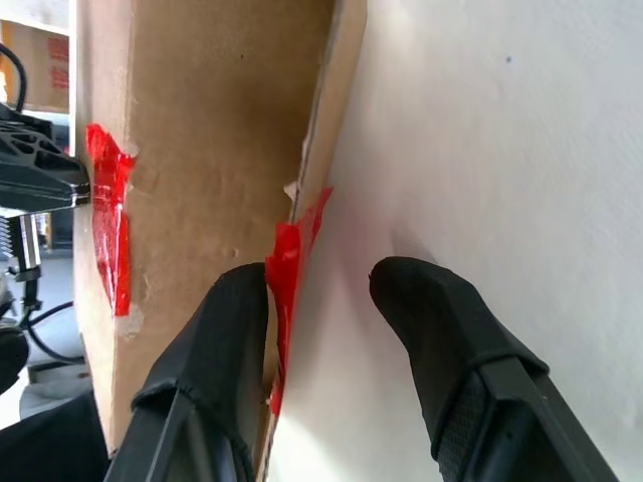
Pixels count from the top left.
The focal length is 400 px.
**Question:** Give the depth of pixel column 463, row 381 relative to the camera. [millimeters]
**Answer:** Roughly 62 millimeters from the viewpoint.

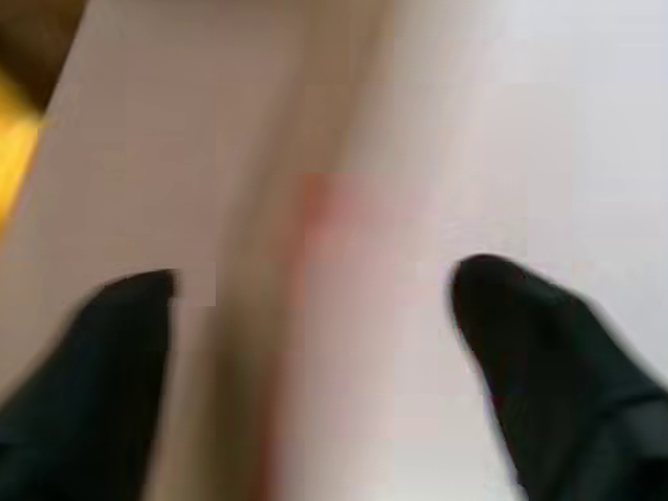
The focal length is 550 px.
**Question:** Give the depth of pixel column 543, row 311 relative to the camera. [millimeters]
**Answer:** Roughly 77 millimeters from the viewpoint.

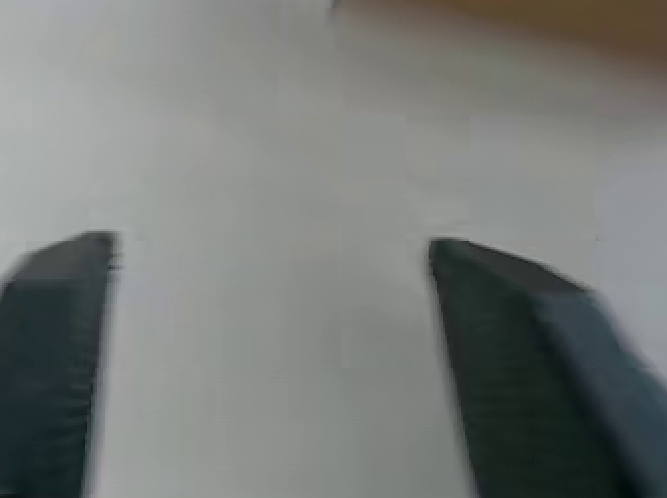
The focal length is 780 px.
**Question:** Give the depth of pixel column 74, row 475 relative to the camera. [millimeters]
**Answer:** Roughly 73 millimeters from the viewpoint.

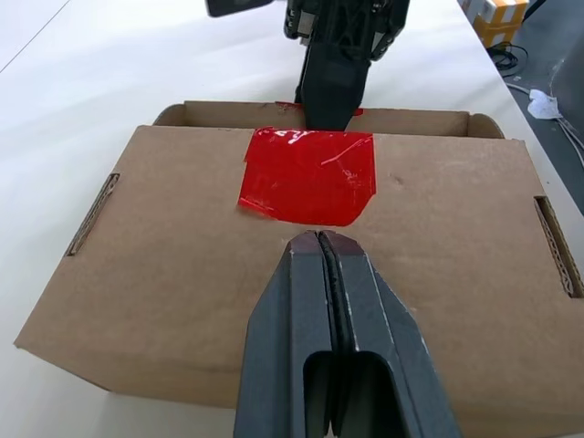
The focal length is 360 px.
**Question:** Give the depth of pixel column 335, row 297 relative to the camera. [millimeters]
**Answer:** Roughly 66 millimeters from the viewpoint.

